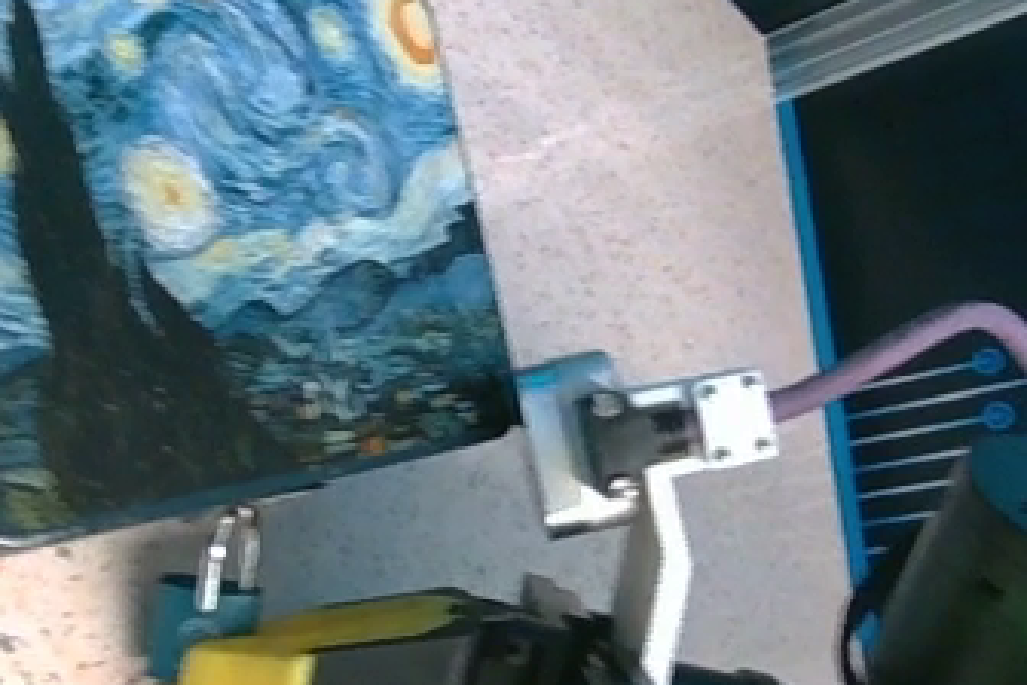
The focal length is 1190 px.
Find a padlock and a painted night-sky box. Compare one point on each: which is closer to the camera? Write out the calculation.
Padlock: pixel (200, 607), depth ~ 28.5 cm
Painted night-sky box: pixel (178, 191), depth ~ 23.4 cm
Compare the depths: 23.4 < 28.5
Closer: painted night-sky box
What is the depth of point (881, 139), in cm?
84.4
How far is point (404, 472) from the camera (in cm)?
39.6
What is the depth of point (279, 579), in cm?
33.9
